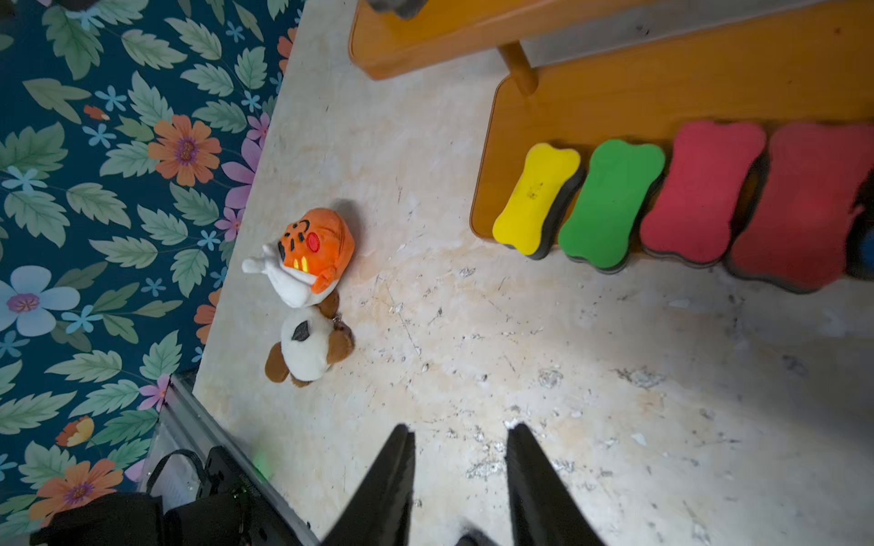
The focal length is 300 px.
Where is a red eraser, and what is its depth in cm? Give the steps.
Pixel: (687, 224)
Edge pixels: (677, 256), (724, 124)
Size in pixels = sqrt((724 - 677)^2 + (256 - 124)^2) = 140 px
Real size: about 6.8 cm
Distance = focal length * real size / size in pixels = 300 * 6.8 / 140 = 14.6 cm
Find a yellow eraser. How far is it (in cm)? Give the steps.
Pixel: (529, 219)
Edge pixels: (515, 186), (565, 209)
Size in pixels = sqrt((565 - 515)^2 + (209 - 186)^2) = 55 px
Real size: about 3.6 cm
Distance = focal length * real size / size in pixels = 300 * 3.6 / 55 = 19.6 cm
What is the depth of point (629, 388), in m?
0.181
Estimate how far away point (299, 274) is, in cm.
29.2
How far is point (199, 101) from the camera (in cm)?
52.1
